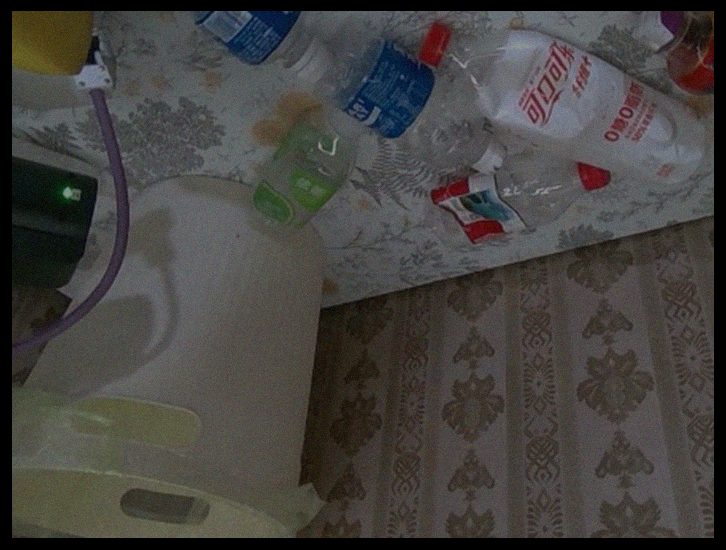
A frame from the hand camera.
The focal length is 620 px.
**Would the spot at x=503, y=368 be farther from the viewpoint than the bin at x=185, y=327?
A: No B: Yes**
B

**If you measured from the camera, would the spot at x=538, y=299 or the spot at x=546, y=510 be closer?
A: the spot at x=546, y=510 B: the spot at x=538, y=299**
A

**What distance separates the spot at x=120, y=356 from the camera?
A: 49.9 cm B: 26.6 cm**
A

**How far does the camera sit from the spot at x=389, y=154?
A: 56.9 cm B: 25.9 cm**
A

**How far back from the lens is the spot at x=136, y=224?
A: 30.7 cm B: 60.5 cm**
B

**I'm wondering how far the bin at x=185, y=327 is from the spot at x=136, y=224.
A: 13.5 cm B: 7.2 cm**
A

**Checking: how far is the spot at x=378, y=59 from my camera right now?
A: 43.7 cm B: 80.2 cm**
A

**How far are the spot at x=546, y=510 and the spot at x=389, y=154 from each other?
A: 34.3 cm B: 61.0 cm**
A

